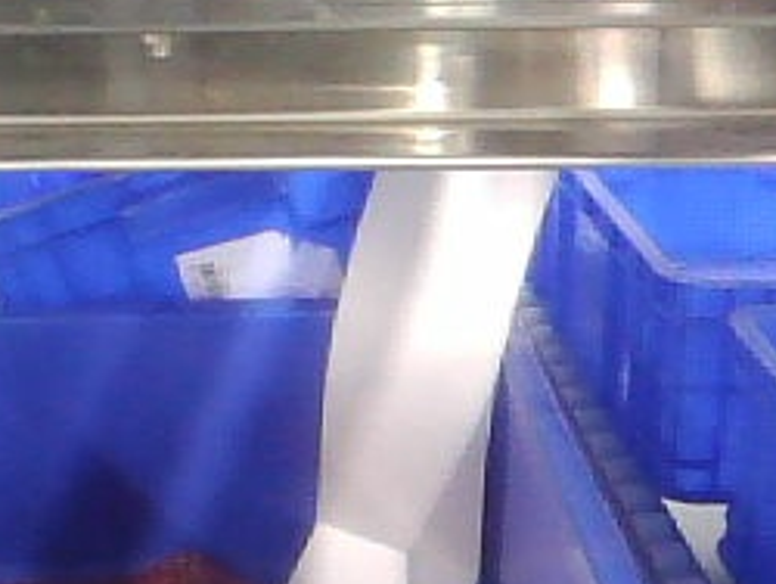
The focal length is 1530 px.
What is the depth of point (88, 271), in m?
0.97
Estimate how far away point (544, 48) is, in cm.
34.8
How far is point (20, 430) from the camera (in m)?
0.95
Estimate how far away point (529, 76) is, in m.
0.35
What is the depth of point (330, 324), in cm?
92.1
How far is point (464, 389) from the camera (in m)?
0.87
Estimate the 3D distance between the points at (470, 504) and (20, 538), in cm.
28.1
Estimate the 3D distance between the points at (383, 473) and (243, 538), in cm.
10.7
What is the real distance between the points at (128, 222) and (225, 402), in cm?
12.5
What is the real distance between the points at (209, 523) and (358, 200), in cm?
22.3
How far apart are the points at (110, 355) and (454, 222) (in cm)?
22.4
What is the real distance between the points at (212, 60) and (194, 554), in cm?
66.3
